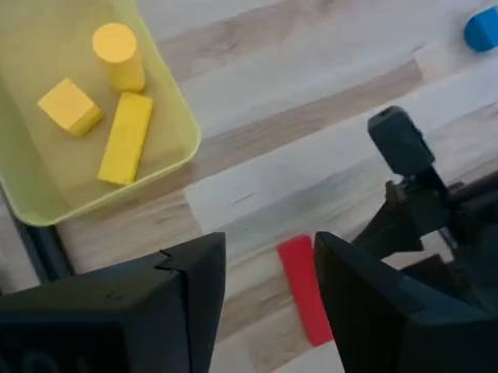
(1) If a visual-servo error is the cube near (68, 107)'s pixel position minus the red block near (295, 249)'s, does the x part of that error point right or left?
Solution: left
(2) Measuring distance in pixels from the image's bottom edge, which of the cube near (68, 107) or the red block near (295, 249) is farther?
Solution: the cube
(3) Going from the top of the image toward the bottom, which do you get to later: the red block near (295, 249) or the cube near (68, 107)?
Solution: the red block
(4) Does a leftward nudge carry the yellow bin near (11, 45) away from the centre or toward the centre of the image?
Solution: away from the centre
(5) Which side of the cube near (68, 107), right or left in the image, would need padding to protect it from a sideways knock against the red block near (295, 249)?
Solution: right
